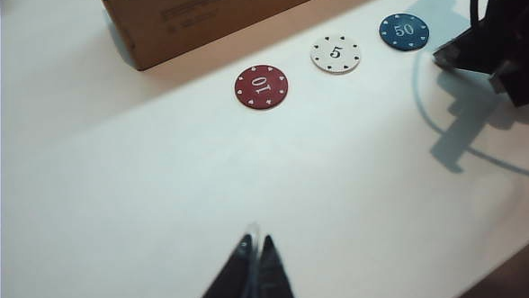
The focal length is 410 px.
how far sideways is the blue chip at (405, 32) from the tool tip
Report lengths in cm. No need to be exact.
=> Estimate: 9 centimeters right.
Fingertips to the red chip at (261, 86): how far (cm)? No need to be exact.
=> 20 centimeters from the fingertips.
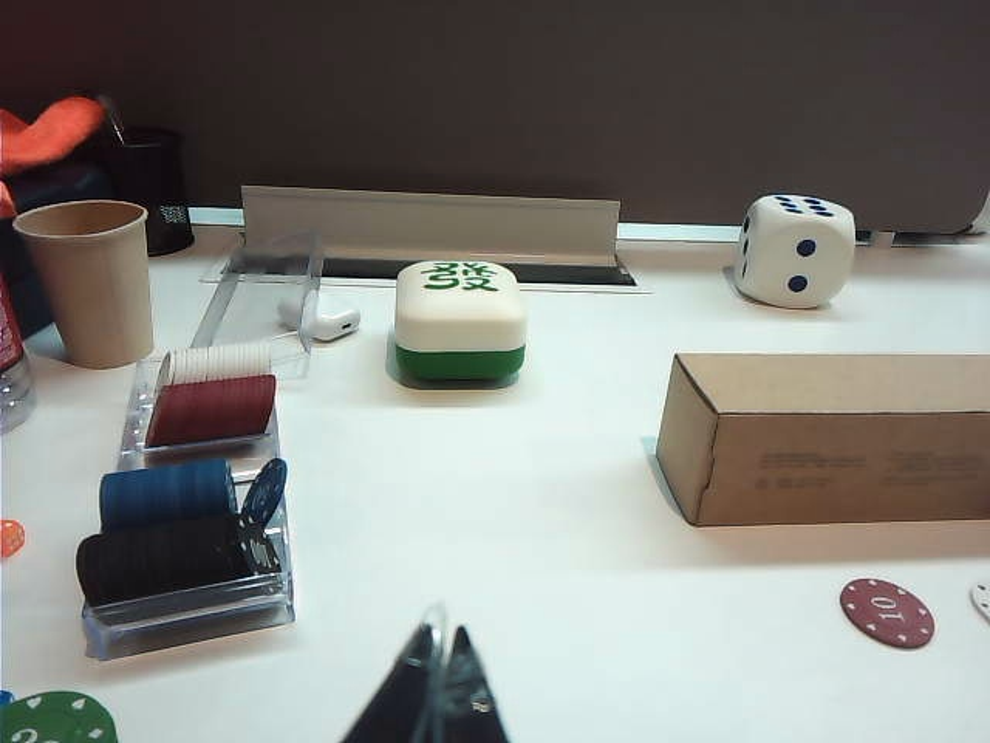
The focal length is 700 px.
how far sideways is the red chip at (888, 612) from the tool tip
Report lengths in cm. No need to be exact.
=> Estimate: 18 centimeters right.
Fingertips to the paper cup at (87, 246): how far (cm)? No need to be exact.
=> 41 centimeters from the fingertips.
